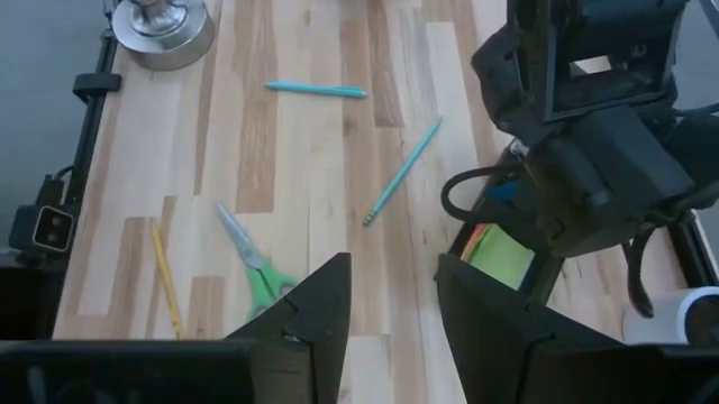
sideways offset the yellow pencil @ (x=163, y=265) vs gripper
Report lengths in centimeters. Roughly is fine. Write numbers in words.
Left twenty-four centimetres
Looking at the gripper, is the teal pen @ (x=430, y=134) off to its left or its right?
Right
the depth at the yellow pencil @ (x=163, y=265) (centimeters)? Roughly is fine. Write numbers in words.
Forty-two centimetres
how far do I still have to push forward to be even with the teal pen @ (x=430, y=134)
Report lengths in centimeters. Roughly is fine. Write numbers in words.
Forty centimetres
